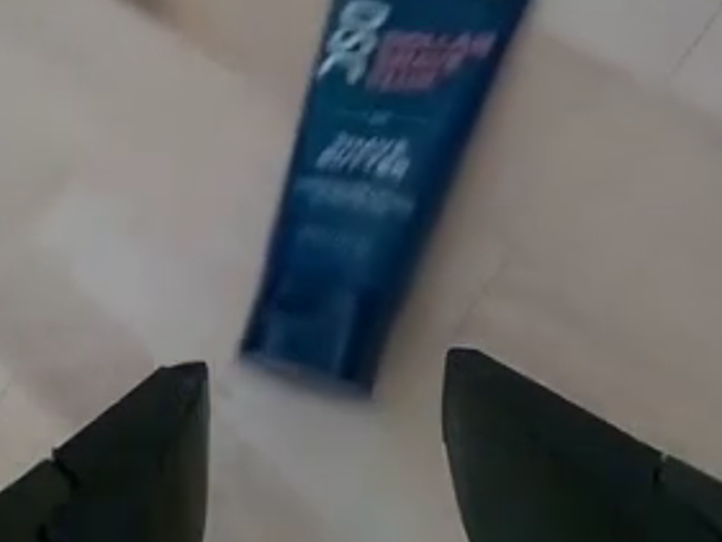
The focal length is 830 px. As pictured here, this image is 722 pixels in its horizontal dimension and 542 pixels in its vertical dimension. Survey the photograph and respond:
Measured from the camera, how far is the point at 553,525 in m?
0.08

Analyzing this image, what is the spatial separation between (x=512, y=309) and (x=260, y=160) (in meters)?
0.07

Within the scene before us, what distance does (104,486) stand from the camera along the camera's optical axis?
68 millimetres

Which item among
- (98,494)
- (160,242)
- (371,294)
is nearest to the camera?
(98,494)

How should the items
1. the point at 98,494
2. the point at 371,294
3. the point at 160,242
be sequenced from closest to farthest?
the point at 98,494 → the point at 371,294 → the point at 160,242

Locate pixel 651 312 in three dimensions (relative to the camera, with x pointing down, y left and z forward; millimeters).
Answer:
(8, -57, 175)

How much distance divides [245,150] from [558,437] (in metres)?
0.13

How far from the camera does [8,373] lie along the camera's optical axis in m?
0.20

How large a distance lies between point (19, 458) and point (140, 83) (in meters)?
0.10

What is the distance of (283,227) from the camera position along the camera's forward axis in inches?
6.78

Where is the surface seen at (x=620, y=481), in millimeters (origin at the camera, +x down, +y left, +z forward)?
(18, -21, 74)

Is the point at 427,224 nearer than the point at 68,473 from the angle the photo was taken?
No

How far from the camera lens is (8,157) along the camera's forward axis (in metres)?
0.21

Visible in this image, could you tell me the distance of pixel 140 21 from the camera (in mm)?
213

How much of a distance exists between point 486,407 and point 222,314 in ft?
0.36

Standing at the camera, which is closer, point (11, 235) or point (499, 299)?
point (499, 299)

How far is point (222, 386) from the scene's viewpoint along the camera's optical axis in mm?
189

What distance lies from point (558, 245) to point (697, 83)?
44 millimetres

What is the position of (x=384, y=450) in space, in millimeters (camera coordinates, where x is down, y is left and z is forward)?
(38, -4, 179)

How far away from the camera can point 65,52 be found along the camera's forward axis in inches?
8.50

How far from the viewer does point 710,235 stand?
176 millimetres

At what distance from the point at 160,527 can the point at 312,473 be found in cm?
10.8

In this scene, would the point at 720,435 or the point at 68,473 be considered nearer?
the point at 68,473
